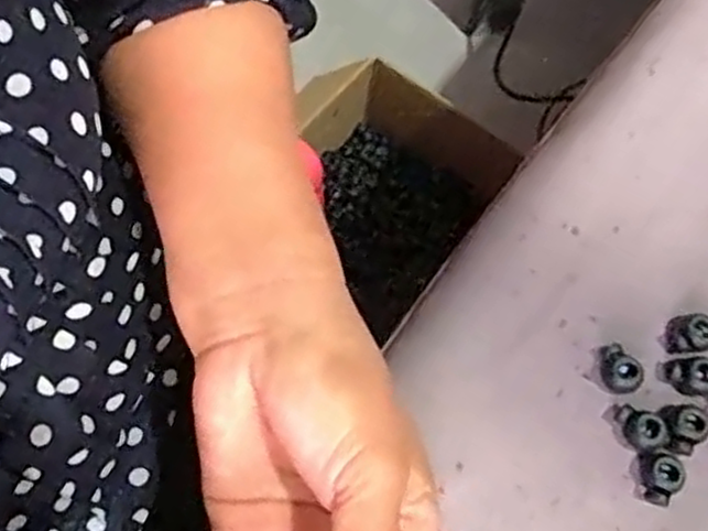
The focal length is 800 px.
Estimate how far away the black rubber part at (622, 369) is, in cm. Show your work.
Opposite edges: (617, 344), (617, 395)
True size ≈ 2.1 cm
Size in the image = 395 - 344 = 51 px
Depth = focal length * true size / size in the image = 800 * 2.1 / 51 = 32.9 cm
